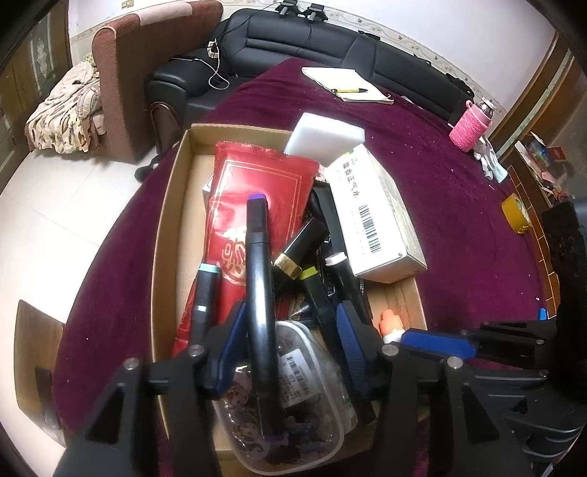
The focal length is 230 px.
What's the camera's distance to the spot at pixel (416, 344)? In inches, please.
4.5in

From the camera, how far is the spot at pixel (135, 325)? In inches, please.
5.5in

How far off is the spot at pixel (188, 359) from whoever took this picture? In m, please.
0.068m

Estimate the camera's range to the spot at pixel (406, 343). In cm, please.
11.9cm

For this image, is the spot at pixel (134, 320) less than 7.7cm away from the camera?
no

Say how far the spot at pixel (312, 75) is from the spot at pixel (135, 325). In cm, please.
58.8cm

